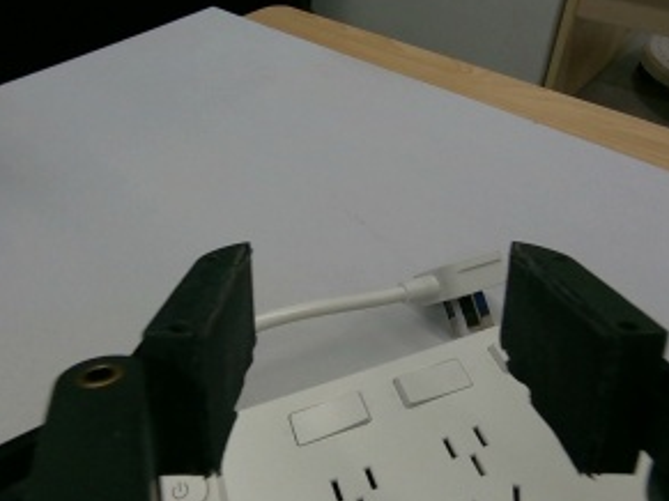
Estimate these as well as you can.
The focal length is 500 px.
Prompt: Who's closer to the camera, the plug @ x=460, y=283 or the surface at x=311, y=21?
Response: The plug @ x=460, y=283

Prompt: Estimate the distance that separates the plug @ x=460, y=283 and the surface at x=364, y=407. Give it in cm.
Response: 7.2 cm

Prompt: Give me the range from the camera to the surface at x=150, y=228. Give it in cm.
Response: 31.1 cm

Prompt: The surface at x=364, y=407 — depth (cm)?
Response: 19.3 cm

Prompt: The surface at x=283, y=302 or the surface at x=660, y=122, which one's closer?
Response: The surface at x=283, y=302

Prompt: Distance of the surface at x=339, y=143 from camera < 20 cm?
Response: No

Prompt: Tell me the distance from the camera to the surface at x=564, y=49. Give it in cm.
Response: 134.1 cm

